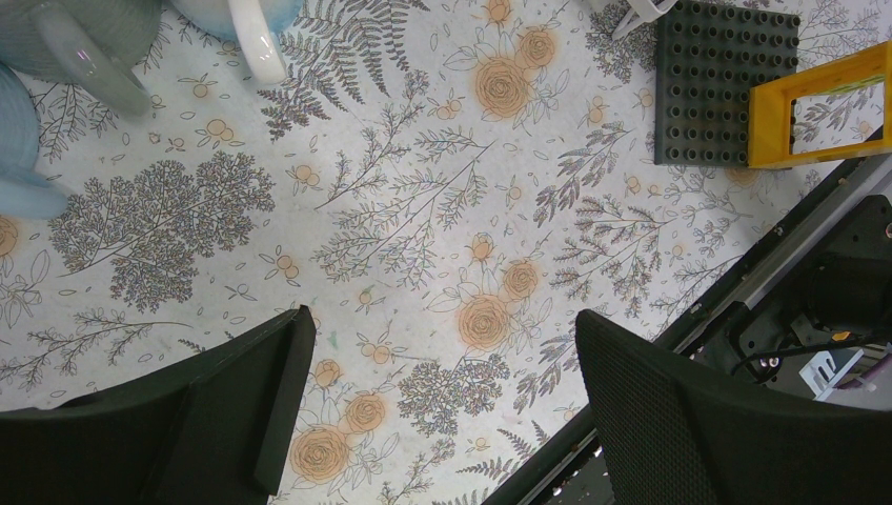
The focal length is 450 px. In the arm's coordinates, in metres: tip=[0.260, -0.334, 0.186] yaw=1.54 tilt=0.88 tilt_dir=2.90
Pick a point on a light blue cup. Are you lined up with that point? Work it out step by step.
Light blue cup: pixel (32, 200)
Spot straight below the gripper: (384, 279)
Offset right in the picture ~ -0.180 m
Offset up in the picture ~ 0.045 m
Picture right, in the arm's axes = (cos(yaw), sin(yaw)) = (cos(1.54), sin(1.54)) = (0.031, 1.000)
Picture up, in the arm's axes = (-sin(yaw), cos(yaw)) = (-1.000, 0.031)
Move = offset right * picture right + offset up * picture up = -0.180 * (0.031, 1.000) + 0.045 * (-1.000, 0.031) = (-0.051, -0.179) m
New position = tip + move = (0.260, -0.334) + (-0.051, -0.179) = (0.209, -0.513) m
Length of the move = sqrt((-0.051)**2 + (-0.179)**2) = 0.186 m
Lined up (within 0.02 m)? 0.186 >= 0.02, so no
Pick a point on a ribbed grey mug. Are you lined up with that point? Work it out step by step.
Ribbed grey mug: pixel (73, 41)
Spot straight below the gripper: (384, 279)
Offset right in the picture ~ -0.150 m
Offset up in the picture ~ 0.115 m
Picture right, in the arm's axes = (cos(yaw), sin(yaw)) = (cos(1.54), sin(1.54)) = (0.031, 1.000)
Picture up, in the arm's axes = (-sin(yaw), cos(yaw)) = (-1.000, 0.031)
Move = offset right * picture right + offset up * picture up = -0.150 * (0.031, 1.000) + 0.115 * (-1.000, 0.031) = (-0.120, -0.146) m
New position = tip + move = (0.260, -0.334) + (-0.120, -0.146) = (0.140, -0.480) m
Length of the move = sqrt((-0.120)**2 + (-0.146)**2) = 0.189 m
Lined up (within 0.02 m)? 0.189 >= 0.02, so no
